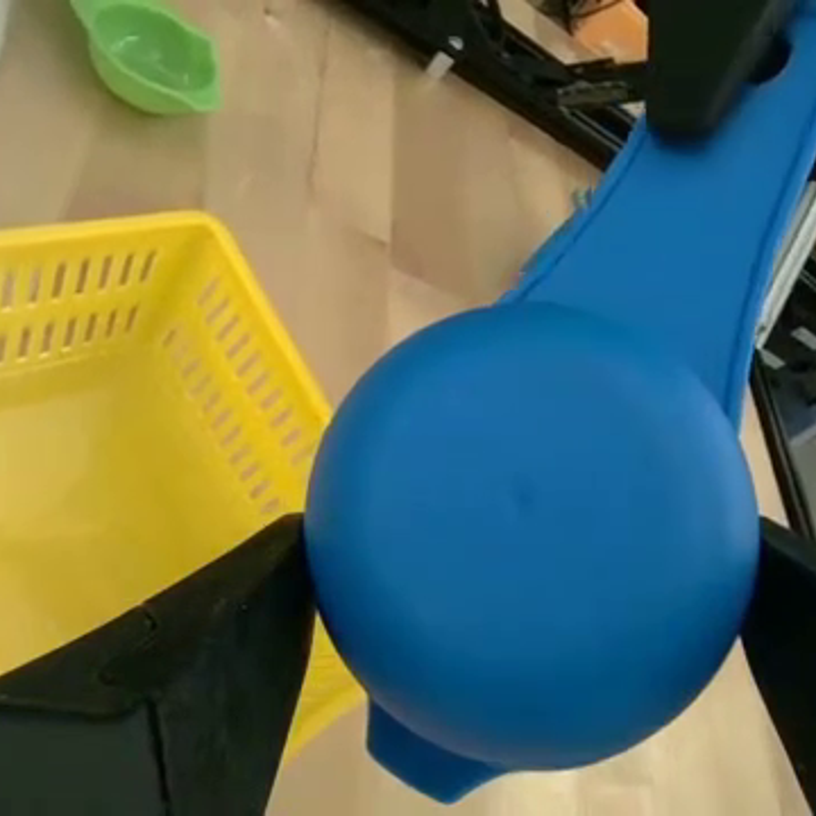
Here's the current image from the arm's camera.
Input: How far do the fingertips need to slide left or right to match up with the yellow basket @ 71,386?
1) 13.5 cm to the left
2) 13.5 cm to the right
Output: 1) 13.5 cm to the left
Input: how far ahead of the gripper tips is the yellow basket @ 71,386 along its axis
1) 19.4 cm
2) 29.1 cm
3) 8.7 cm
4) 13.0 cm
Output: 4) 13.0 cm
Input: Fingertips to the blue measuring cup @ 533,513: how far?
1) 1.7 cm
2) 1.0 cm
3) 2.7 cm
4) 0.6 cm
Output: 3) 2.7 cm
